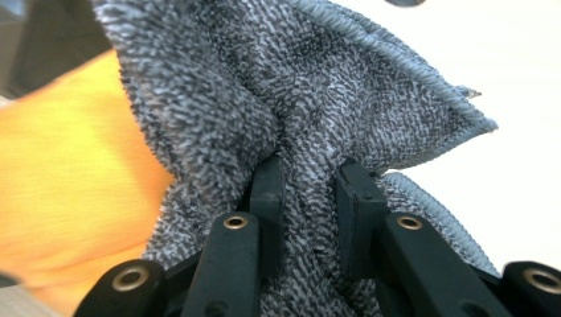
Using depth, how far is point (302, 219) from point (531, 196)? Give it in centimetres. No need to be exact. Format: JSON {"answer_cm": 21}
Which is the more distant of the grey cloth @ (298, 99) and point (531, 196)? Format: JSON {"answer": "point (531, 196)"}
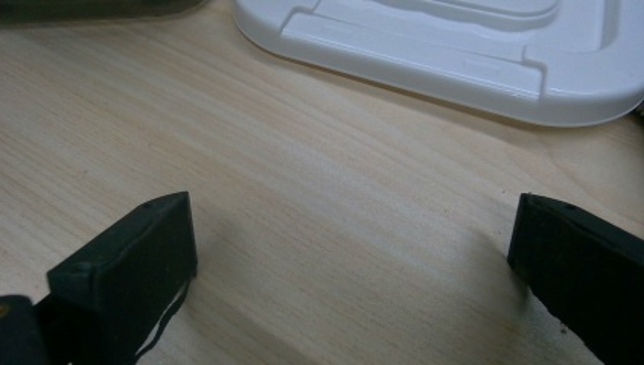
Using depth, how far is the lid @ (457, 52) from point (463, 318)? Give it in centimetres. No need to be exact. Format: JSON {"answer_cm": 9}
Which is the more distant of the lid @ (457, 52) and point (40, 23)? Format: JSON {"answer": "point (40, 23)"}
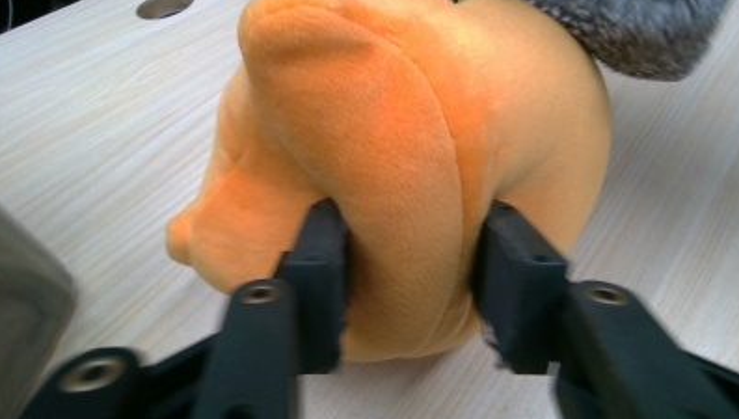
Using depth, how far is point (399, 334) from the plush @ (419, 127)? Give it in centimetres. No need to be exact. Format: JSON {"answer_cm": 5}
Which is the more distant of point (635, 140) and the plush @ (419, 127)? Format: JSON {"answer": "point (635, 140)"}
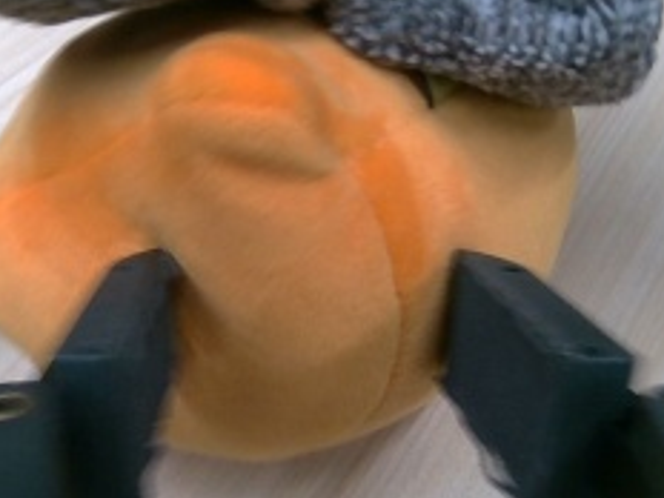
Using depth, how far is the orange plush @ (299, 213) from point (416, 430)? Give it in centimetres. No need to be exact. Format: JSON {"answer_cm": 10}
Which is the more distant of point (416, 430) and point (259, 382)? Format: JSON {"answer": "point (416, 430)"}
